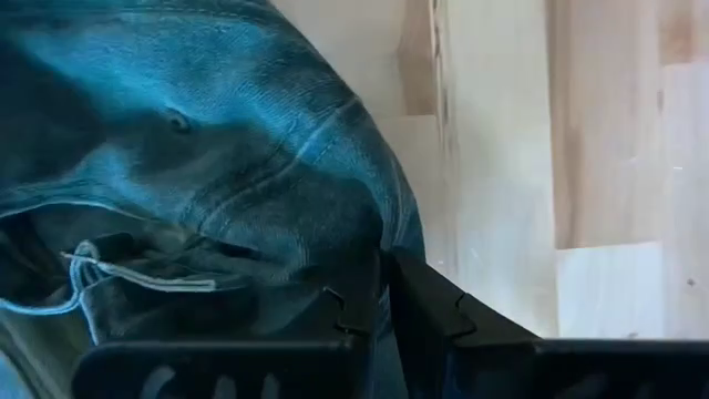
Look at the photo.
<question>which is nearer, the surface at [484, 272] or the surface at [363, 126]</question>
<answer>The surface at [363, 126].</answer>
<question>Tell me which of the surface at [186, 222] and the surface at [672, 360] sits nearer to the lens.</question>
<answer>The surface at [672, 360].</answer>
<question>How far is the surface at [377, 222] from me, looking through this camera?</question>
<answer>Around 0.113 metres.</answer>
